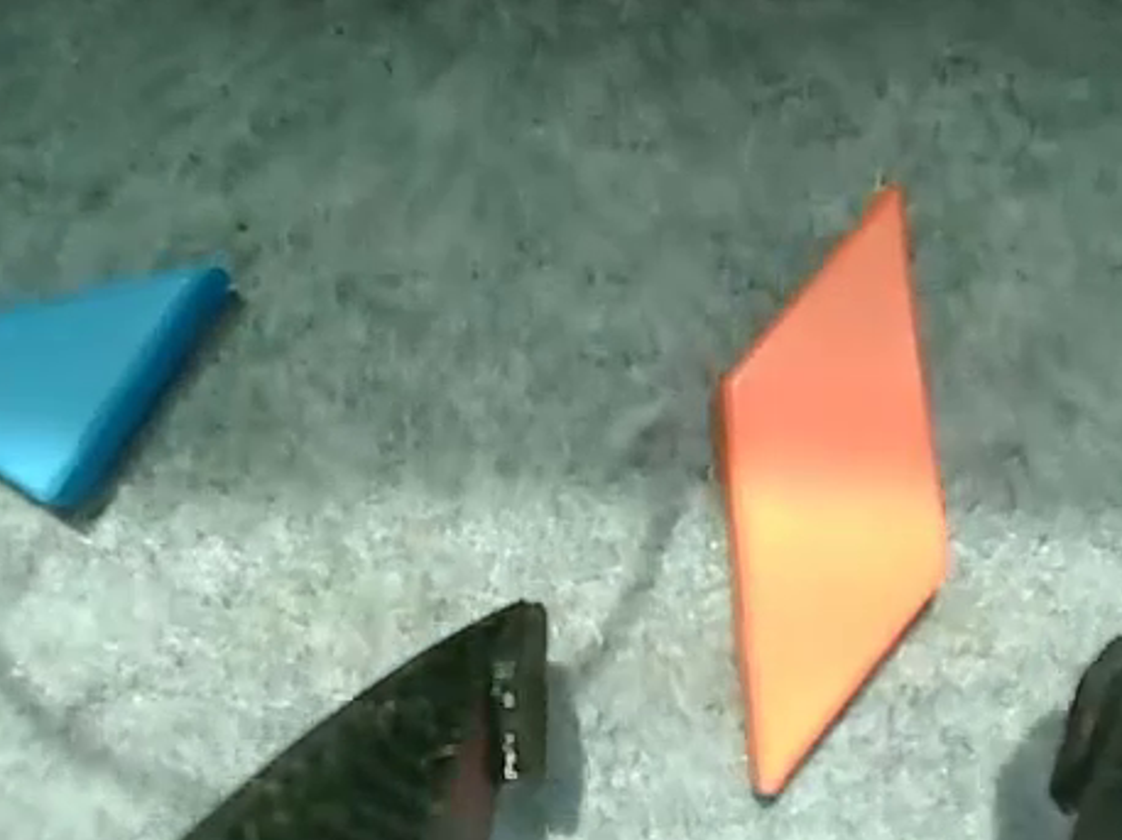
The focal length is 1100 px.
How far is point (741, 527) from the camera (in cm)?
13.3
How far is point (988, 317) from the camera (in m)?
0.15
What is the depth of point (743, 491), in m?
0.13
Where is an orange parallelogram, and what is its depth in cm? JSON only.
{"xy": [836, 488], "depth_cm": 13.4}
